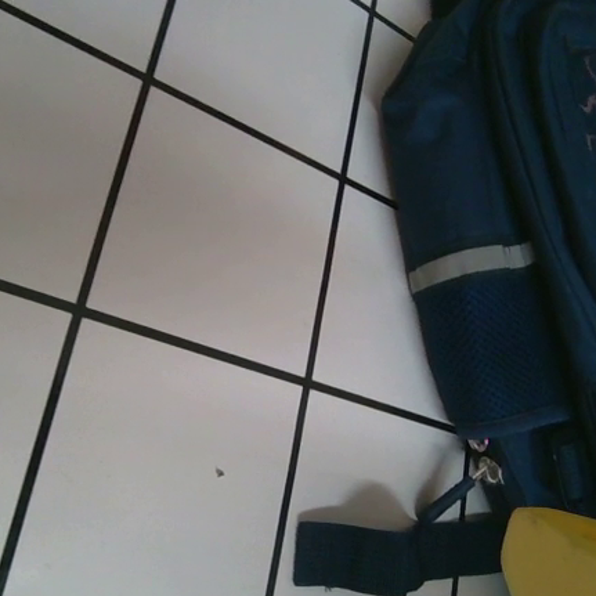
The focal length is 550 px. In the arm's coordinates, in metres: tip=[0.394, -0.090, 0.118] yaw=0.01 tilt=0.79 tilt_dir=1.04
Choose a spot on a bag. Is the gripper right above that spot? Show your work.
Bag: pixel (528, 107)
Where the gripper would land: (86, 489)
Gap right in the picture ≈ 0.174 m
Gap up in the picture ≈ 0.163 m
Picture right, in the arm's axes = (cos(yaw), sin(yaw)) = (cos(0.01), sin(0.01)) = (1.000, 0.010)
Picture up, in the arm's axes = (-sin(yaw), cos(yaw)) = (-0.010, 1.000)
Move = gap right × picture right + gap up × picture up = 0.174 × (1.000, 0.010) + 0.163 × (-0.010, 1.000) = (0.172, 0.165) m
Goal = tip + move = (0.394, -0.090) + (0.172, 0.165) = (0.566, 0.075) m
Distance to move = √(0.172² + 0.165²) = 0.238 m
Lined up (within 0.02 m)? 0.238 ≥ 0.02, so no
